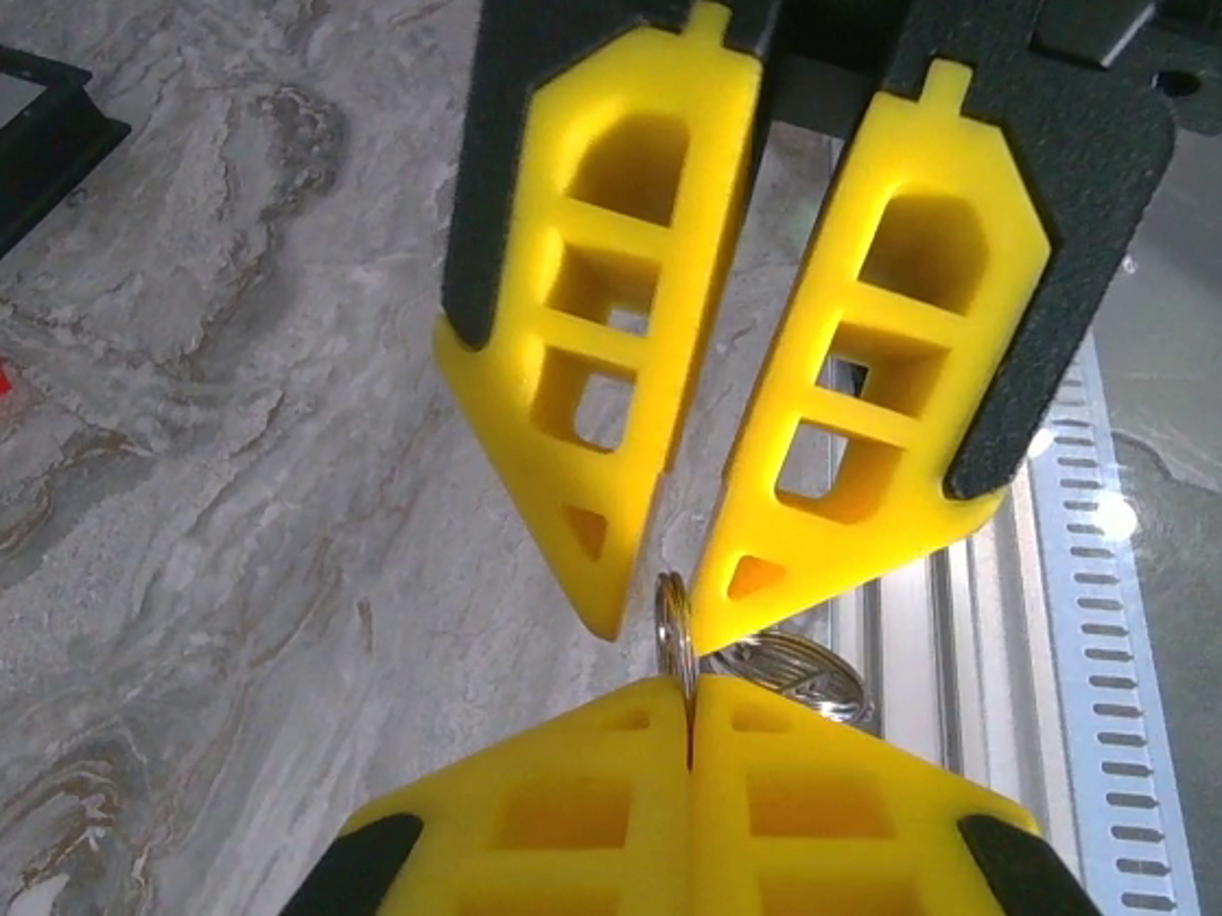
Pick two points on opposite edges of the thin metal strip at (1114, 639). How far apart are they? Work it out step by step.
Real size ≈ 4.1 cm
Opposite edges: (1054, 650), (1149, 634)
Size in pixels = sqrt((1149 - 1054)^2 + (650 - 634)^2) = 96 px
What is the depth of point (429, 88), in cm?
53.5
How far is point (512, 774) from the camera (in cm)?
7.1
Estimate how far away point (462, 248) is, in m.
0.08
